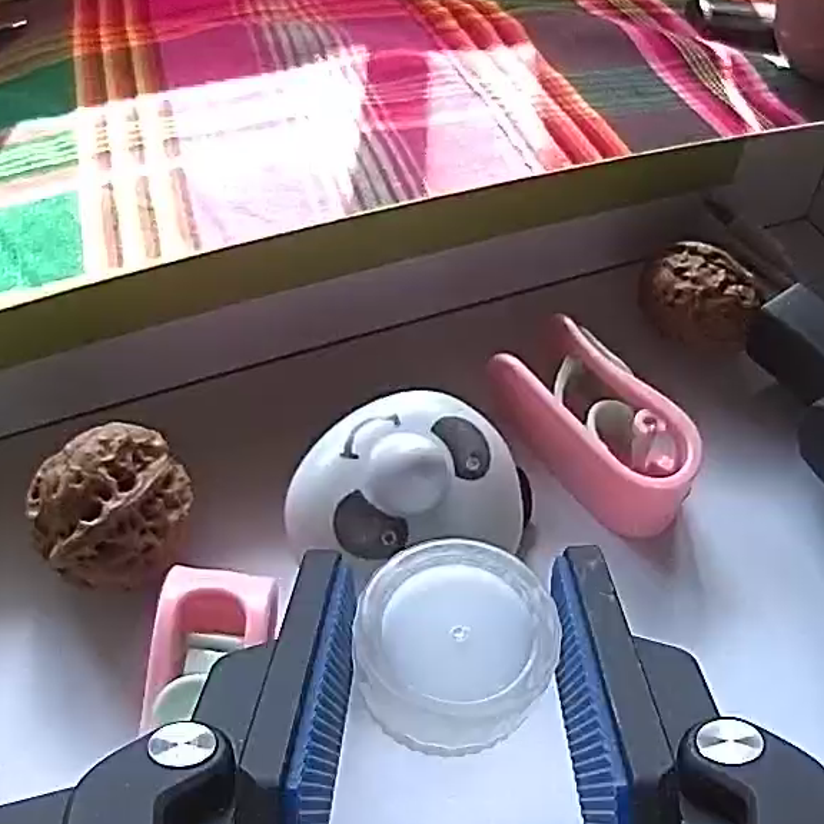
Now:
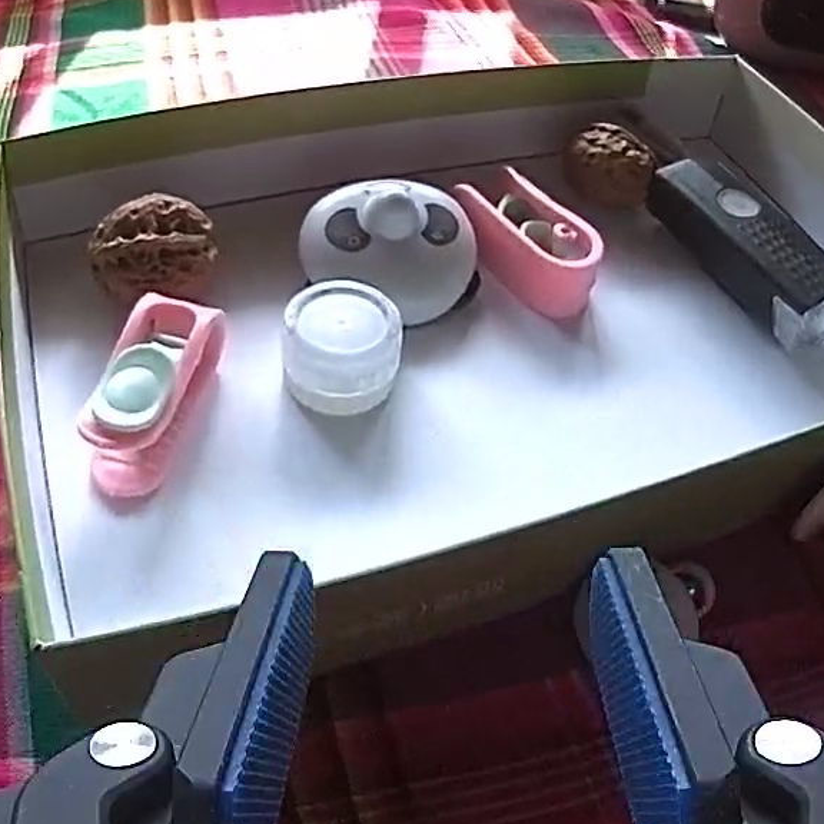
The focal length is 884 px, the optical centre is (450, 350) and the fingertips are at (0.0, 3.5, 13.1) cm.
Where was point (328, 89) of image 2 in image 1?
[320, 229]
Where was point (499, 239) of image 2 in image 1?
[560, 440]
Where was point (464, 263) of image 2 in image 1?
[518, 492]
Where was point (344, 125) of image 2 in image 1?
[344, 270]
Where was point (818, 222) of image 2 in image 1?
out of view
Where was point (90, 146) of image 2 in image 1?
[7, 334]
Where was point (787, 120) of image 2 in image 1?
out of view
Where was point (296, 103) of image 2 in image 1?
[280, 251]
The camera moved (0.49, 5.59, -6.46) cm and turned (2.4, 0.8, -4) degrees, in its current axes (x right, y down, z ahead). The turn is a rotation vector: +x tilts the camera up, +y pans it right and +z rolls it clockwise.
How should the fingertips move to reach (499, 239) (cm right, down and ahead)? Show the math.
Same point in image 1: (560, 440)
Lens distortion: small
With the camera's turn undone = (560, 440) rotated by (-2.4, -0.8, 4) degrees = (540, 484)
Shift in y = 484 - 239 = 245 px
Pixels from centre = 484 - 350 = 134 px
Depth = (focal length × move down - pixels from centre × move ahead) / shift = (884 × 5.59 - 134 × (-6.46)) / 245 = (4941.56 - (-865.64)) / 245 = 5807.2 / 245 = 23.7 cm
Right of the camera = (x - centre x) × depth / focal length = (499 - 450) × 23.7 / 884 = 1.3 cm
Down from the camera = (y - centre y) × depth / focal length = (239 - 350) × 23.7 / 884 = -3.0 cm
From the fingertips = (right, down, depth) - fingertips = (1.3, -3.0, 23.7) - (0.0, 3.5, 13.1) = (1.3, -6.5, 10.6) cm
Between the fingers? no
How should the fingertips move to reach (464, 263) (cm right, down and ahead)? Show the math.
Same point in image 1: (518, 492)
Lens distortion: small
With the camera's turn undone = (518, 492) rotated by (-2.4, -0.8, 4) degrees = (495, 534)
Shift in y = 534 - 263 = 271 px
Pixels from centre = 534 - 350 = 184 px
Depth = (focal length × move down - pixels from centre × move ahead) / shift = (884 × 5.59 - 184 × (-6.46)) / 271 = (4941.56 - (-1188.64)) / 271 = 6130.2 / 271 = 22.6 cm
Right of the camera = (x - centre x) × depth / focal length = (464 - 450) × 22.6 / 884 = 0.4 cm
Down from the camera = (y - centre y) × depth / focal length = (263 - 350) × 22.6 / 884 = -2.2 cm
From the fingertips = (right, down, depth) - fingertips = (0.4, -2.2, 22.6) - (0.0, 3.5, 13.1) = (0.4, -5.7, 9.5) cm
Between the fingers? no
